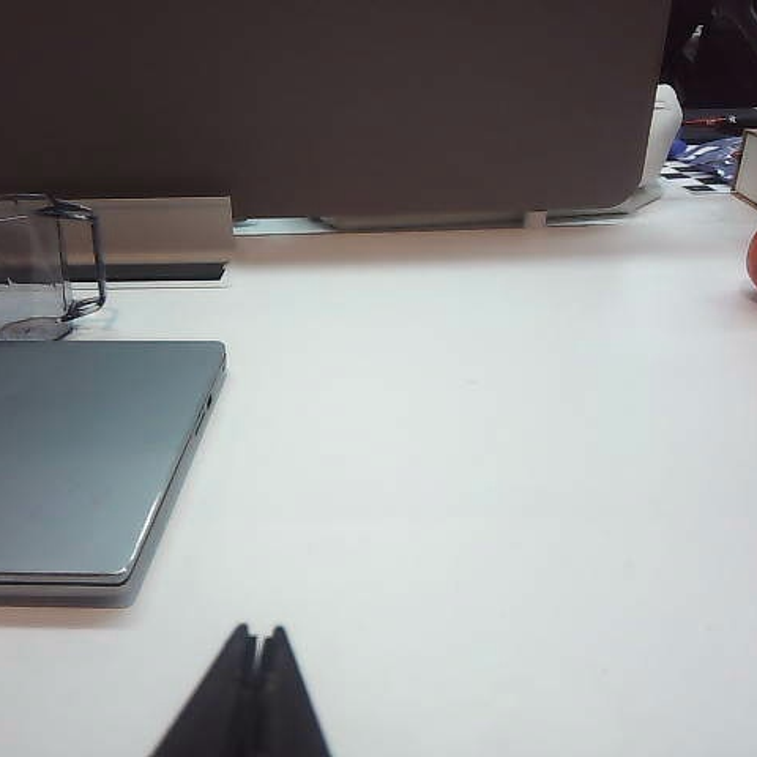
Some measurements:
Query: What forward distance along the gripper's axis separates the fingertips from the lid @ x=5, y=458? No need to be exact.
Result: 24 cm.
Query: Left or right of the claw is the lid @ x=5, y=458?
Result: Left.
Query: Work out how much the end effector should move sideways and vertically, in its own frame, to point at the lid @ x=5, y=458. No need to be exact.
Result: Left 17 cm and down 16 cm.
